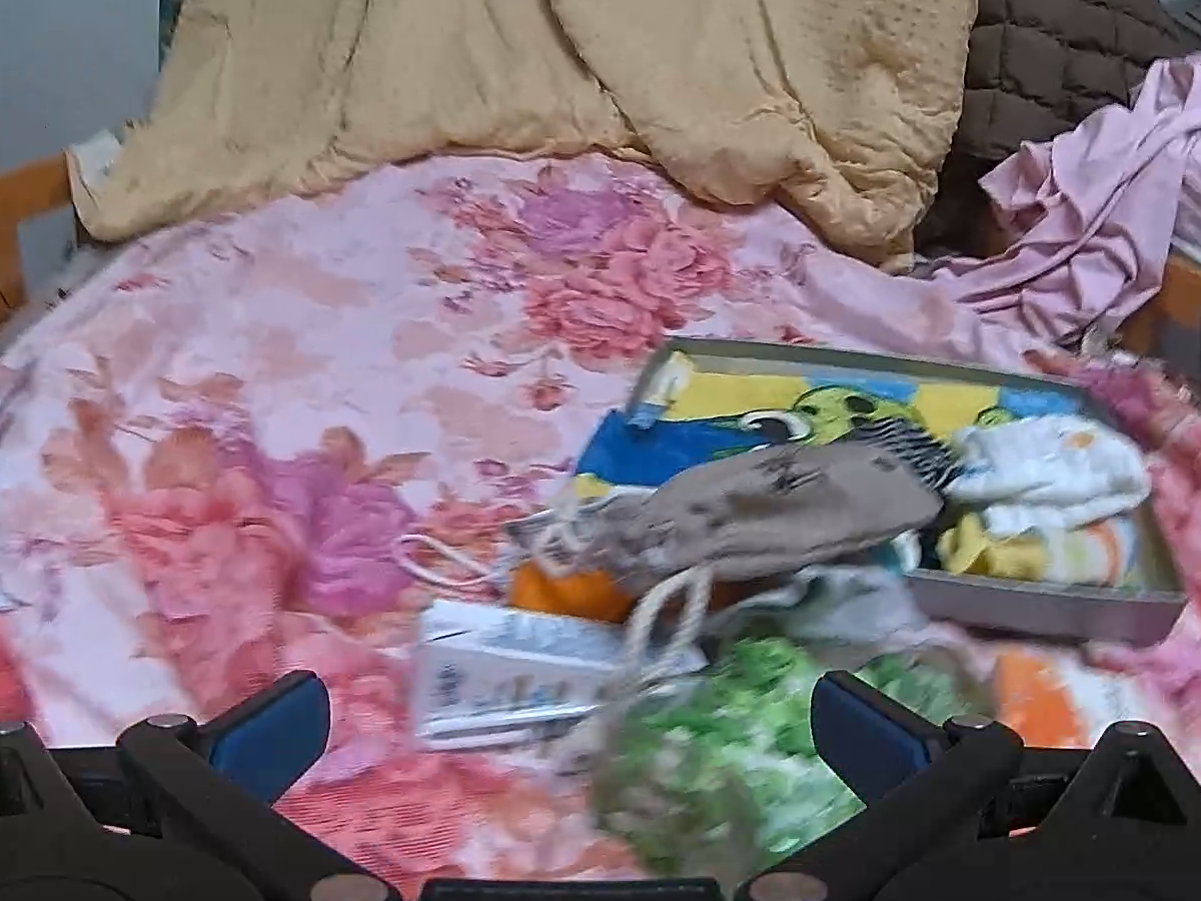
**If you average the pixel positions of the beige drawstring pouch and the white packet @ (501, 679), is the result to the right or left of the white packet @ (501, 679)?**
right

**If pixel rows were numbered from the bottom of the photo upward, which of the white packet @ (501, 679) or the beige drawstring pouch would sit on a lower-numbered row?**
the white packet

